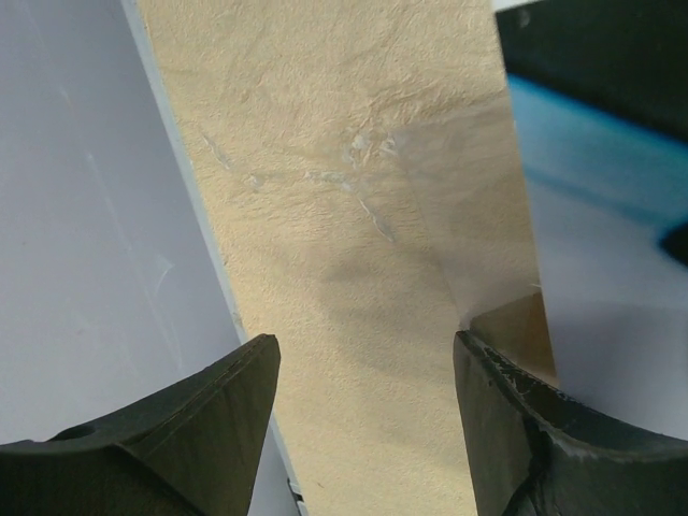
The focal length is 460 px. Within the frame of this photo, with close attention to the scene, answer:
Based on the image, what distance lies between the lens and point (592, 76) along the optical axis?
0.094 meters

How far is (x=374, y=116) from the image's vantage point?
0.423 ft

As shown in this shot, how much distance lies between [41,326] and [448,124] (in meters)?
0.178

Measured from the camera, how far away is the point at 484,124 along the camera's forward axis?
114mm

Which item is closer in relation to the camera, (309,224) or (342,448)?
(309,224)

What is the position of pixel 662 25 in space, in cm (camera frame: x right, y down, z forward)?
(6.2, -4.6, 8.4)

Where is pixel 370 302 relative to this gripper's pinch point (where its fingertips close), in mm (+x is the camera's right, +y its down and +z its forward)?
(2, -11, 14)

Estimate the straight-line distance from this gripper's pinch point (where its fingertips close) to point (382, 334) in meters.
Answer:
0.019

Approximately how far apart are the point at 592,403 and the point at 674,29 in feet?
0.327

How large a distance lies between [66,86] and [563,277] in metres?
0.197

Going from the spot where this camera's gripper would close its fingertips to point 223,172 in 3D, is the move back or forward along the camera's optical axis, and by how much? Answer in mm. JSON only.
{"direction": "forward", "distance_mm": 21}

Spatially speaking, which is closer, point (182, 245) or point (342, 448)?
point (342, 448)

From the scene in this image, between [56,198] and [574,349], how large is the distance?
0.200 m

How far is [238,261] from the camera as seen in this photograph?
0.189 m

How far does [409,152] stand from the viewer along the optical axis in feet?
0.420

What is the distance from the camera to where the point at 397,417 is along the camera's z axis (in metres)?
0.183

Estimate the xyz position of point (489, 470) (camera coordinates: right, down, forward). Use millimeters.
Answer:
(32, 47, 99)

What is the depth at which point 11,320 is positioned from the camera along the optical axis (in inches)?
7.34

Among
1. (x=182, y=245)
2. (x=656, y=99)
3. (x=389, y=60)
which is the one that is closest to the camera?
(x=656, y=99)

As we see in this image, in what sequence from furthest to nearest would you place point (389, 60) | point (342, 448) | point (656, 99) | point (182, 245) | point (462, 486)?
point (182, 245) → point (342, 448) → point (462, 486) → point (389, 60) → point (656, 99)

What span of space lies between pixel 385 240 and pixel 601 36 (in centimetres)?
8.0

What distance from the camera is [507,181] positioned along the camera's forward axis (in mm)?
117

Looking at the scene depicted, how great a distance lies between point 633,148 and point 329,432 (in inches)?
6.74

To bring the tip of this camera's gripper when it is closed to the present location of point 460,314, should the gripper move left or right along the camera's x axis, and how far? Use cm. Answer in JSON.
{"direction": "right", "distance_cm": 2.9}

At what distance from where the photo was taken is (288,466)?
10.72 inches

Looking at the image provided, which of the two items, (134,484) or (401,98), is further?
(401,98)

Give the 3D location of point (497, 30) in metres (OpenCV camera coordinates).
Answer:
(0.035, -0.052, 0.102)
